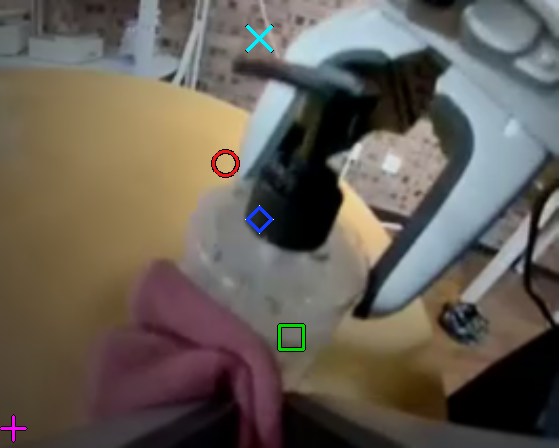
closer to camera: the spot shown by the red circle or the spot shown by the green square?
It looks like the spot shown by the green square is nearer.
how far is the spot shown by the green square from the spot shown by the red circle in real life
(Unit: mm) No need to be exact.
About 307 mm, straight-line.
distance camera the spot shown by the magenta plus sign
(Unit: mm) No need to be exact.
I'd estimate 112 mm.
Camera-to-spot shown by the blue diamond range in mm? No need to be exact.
Looks like 116 mm.
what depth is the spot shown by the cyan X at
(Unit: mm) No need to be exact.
I'd say 1270 mm.
